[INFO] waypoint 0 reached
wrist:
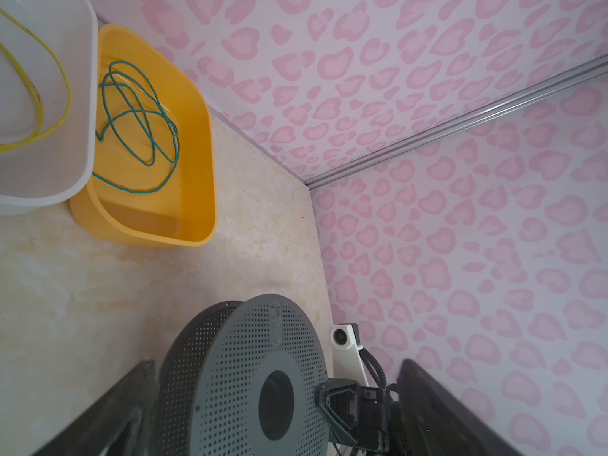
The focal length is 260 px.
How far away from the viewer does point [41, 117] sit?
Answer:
22.8 centimetres.
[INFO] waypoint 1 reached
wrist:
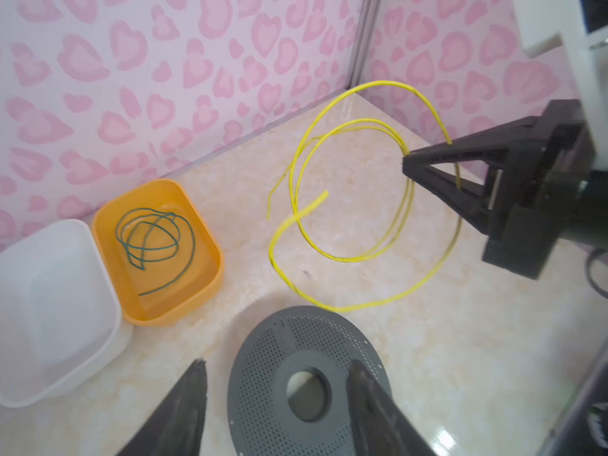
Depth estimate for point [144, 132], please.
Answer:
47.9 centimetres.
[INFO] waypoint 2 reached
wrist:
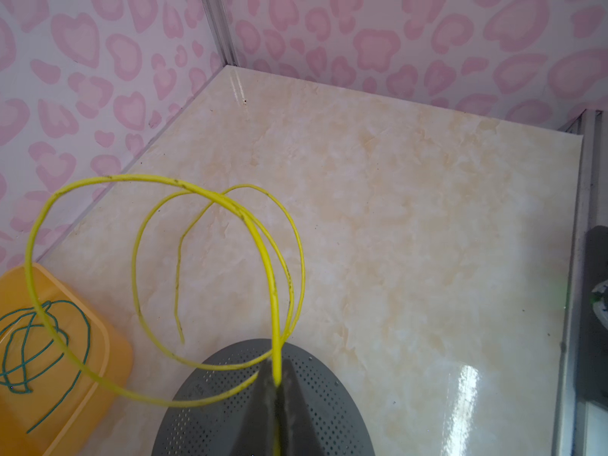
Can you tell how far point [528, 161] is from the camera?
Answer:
42.9 centimetres.
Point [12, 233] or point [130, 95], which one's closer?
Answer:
Point [12, 233].
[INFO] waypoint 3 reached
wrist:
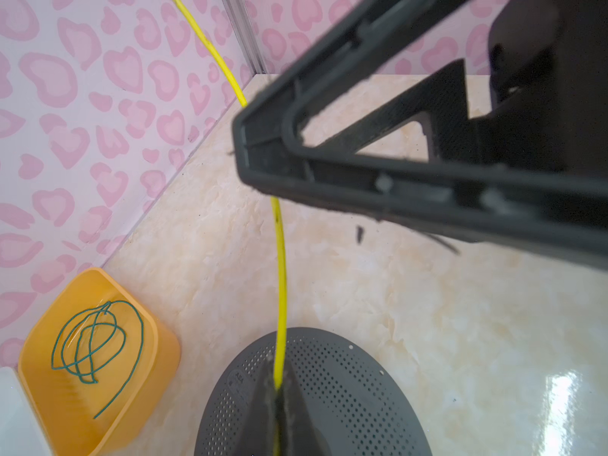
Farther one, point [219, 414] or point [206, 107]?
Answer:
Point [206, 107].
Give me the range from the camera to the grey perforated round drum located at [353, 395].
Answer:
22.2 centimetres.
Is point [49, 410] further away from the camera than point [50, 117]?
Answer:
No.
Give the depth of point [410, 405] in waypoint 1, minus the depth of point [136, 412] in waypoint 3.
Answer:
10.1 centimetres.
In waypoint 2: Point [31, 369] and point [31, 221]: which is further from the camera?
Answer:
Point [31, 221].
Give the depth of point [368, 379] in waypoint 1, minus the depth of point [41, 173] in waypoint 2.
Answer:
-30.9 centimetres.
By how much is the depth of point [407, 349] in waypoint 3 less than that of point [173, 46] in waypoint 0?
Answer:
11.8 centimetres.
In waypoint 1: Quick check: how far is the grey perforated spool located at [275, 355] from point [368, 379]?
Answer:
27.7 centimetres.
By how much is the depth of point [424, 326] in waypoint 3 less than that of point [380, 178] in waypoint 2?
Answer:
13.7 centimetres.
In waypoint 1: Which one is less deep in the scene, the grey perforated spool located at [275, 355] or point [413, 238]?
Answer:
The grey perforated spool located at [275, 355].
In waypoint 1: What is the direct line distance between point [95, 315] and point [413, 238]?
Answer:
58.1 centimetres.
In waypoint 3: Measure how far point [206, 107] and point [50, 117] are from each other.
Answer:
31.3 centimetres.
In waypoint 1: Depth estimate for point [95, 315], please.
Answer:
38.4 centimetres.
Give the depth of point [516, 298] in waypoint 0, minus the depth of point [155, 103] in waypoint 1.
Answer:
24.8 centimetres.
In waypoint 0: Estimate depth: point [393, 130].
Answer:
79.1 centimetres.
